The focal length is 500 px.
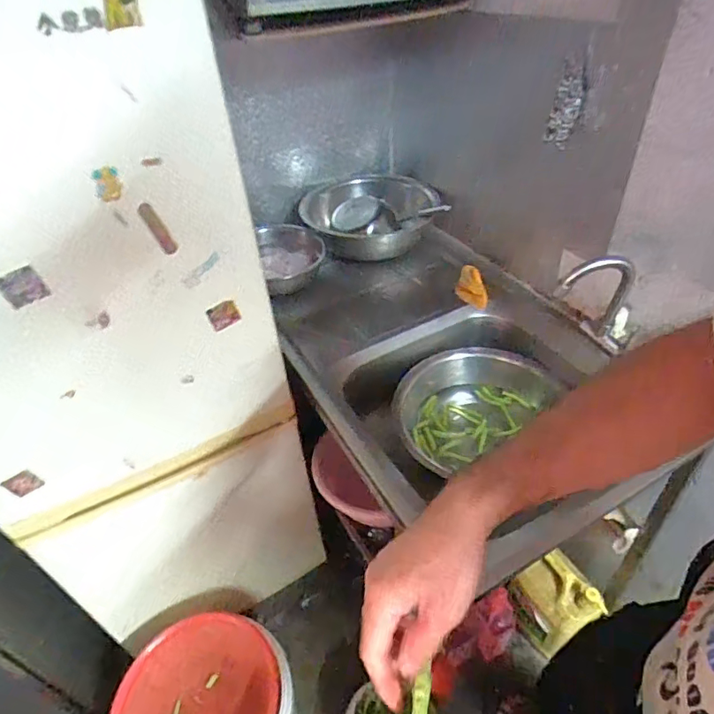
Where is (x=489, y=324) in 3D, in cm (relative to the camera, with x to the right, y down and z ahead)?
(29.6, -7.2, 112.6)

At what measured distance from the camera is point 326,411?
89.6 centimetres

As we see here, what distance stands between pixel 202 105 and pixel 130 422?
0.49m

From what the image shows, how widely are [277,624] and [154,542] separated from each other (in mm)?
431

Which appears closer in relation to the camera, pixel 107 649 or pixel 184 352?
pixel 184 352

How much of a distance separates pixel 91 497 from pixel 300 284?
0.60 metres

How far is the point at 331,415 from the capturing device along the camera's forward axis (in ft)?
2.91

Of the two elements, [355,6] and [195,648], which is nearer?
[355,6]

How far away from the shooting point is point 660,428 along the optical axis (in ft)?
1.26

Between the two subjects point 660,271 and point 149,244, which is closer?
point 149,244

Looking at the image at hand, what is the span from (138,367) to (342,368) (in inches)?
16.49

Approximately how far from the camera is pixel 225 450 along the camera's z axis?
95.2 cm

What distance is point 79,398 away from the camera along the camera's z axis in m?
0.74

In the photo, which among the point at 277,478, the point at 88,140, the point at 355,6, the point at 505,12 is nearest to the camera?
the point at 88,140

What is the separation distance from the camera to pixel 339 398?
977 millimetres

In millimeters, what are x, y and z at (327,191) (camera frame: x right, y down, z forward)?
(-89, -499, 1515)

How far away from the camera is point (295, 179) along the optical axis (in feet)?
4.74

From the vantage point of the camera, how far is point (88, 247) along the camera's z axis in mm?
624

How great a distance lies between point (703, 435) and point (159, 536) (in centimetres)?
112.6

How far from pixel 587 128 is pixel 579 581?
96.8 centimetres

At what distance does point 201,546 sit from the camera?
4.035 feet

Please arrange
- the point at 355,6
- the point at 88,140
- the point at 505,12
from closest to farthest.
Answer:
the point at 88,140 → the point at 355,6 → the point at 505,12

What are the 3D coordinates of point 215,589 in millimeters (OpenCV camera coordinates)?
(-354, 581, 1255)
